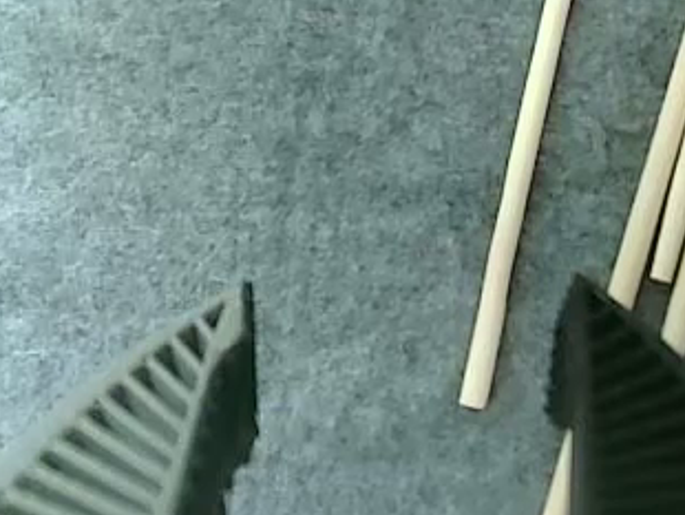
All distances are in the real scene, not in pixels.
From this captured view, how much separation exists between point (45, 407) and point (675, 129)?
0.156m

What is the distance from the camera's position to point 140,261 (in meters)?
0.237

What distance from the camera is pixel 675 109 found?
218 mm

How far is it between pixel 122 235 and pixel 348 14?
7.6cm

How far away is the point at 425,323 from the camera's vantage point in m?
0.225

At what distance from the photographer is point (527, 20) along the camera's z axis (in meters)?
0.230

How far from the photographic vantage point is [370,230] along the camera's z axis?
0.752ft

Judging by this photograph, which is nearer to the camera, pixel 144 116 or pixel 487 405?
pixel 487 405

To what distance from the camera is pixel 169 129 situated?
0.787ft

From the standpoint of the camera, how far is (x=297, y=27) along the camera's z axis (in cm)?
23.8

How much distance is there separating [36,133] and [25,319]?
45 mm

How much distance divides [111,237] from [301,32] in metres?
0.067

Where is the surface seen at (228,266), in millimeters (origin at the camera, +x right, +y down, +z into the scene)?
(-27, 2, 234)

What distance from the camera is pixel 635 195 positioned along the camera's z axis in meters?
0.221

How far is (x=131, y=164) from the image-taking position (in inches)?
9.46

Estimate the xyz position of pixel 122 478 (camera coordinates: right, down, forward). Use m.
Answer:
(-0.021, 0.021, 0.097)

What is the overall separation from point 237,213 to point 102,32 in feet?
0.194

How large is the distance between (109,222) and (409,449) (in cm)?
8.8

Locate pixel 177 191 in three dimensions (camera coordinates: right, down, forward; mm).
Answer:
(-39, -16, 238)
